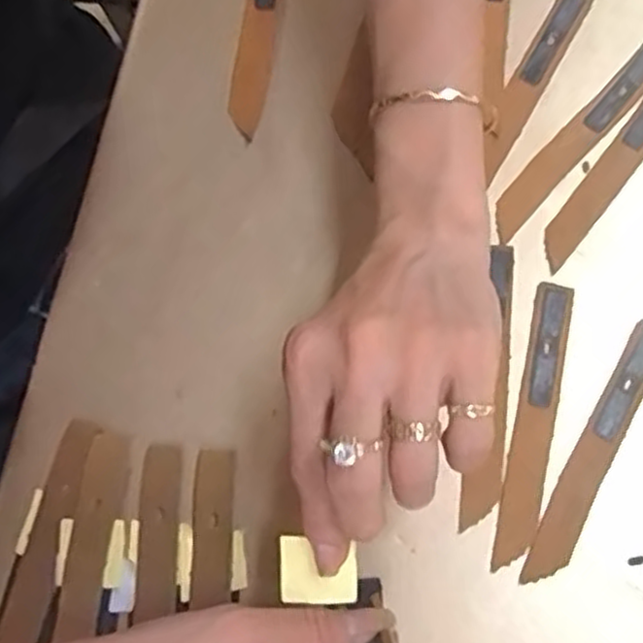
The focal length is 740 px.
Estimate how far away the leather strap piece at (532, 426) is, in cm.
32.3
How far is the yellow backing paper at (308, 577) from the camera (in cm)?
27.1
